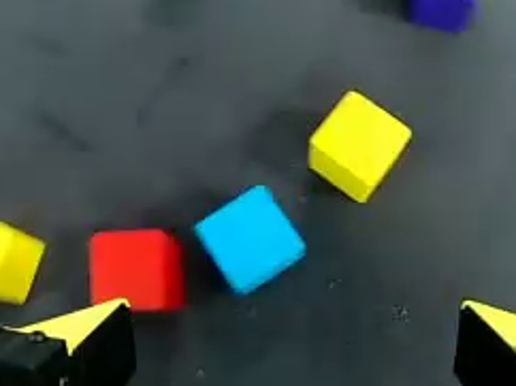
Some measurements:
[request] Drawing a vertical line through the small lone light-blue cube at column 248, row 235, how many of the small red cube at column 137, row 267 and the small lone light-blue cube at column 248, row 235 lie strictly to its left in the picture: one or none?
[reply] One
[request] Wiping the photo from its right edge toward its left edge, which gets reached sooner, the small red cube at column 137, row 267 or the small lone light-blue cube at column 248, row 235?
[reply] The small lone light-blue cube
